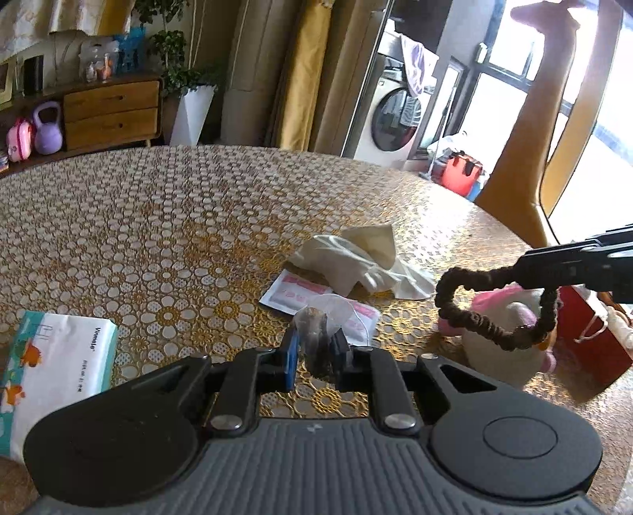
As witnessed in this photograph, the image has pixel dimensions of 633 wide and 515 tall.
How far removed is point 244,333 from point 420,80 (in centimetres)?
189.8

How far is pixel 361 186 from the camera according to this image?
457mm

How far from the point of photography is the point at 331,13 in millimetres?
1073

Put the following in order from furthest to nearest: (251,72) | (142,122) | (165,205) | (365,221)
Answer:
1. (251,72)
2. (142,122)
3. (365,221)
4. (165,205)

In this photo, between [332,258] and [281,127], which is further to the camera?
[281,127]

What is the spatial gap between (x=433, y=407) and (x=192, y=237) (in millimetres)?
262

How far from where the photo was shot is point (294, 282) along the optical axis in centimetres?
25.7

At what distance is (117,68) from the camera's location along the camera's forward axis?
103.7 centimetres

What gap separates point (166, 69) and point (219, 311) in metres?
1.47

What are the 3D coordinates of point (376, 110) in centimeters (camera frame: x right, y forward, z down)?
(36.5, 153.5, -89.1)

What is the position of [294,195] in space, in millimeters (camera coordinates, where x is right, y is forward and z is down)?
(-25, 382, -89)

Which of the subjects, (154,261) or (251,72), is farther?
(251,72)

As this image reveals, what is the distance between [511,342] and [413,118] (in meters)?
1.98

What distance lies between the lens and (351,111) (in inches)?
53.86

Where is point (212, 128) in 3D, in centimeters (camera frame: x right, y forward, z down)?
(-59.7, 154.8, -79.2)

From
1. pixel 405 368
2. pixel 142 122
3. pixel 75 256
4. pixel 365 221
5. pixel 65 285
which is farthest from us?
pixel 142 122

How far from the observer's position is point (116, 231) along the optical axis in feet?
0.82

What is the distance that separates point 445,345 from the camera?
0.24 metres

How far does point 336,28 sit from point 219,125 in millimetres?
864

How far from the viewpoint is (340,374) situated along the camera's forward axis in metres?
0.10

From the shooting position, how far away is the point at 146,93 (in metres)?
1.06

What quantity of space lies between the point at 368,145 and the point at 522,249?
142.2 cm

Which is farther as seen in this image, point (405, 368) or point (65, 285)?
point (65, 285)
